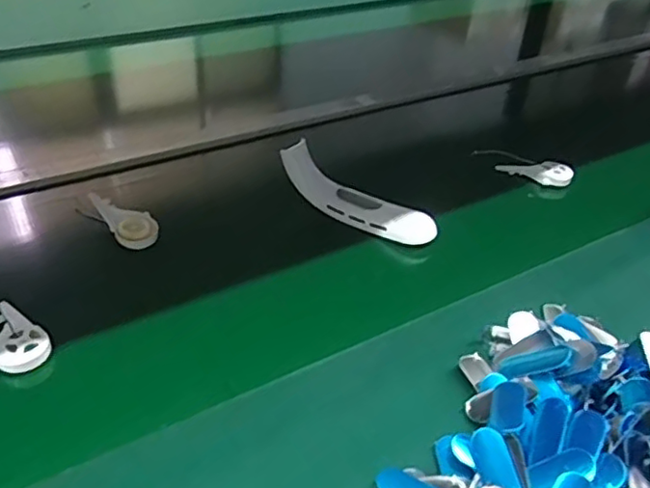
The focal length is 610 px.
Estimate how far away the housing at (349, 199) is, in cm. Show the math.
Edge pixels: (279, 150), (430, 242)
True span ~ 20.6 cm
Span in pixels = sqrt((430 - 279)**2 + (242 - 150)**2) = 177 px
Depth = focal length * true span / span in pixels = 610 * 20.6 / 177 = 71.0 cm
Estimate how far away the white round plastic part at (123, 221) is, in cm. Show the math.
Edge pixels: (89, 199), (158, 224)
True span ~ 8.2 cm
Span in pixels = sqrt((158 - 89)**2 + (224 - 199)**2) = 73 px
Depth = focal length * true span / span in pixels = 610 * 8.2 / 73 = 68.5 cm
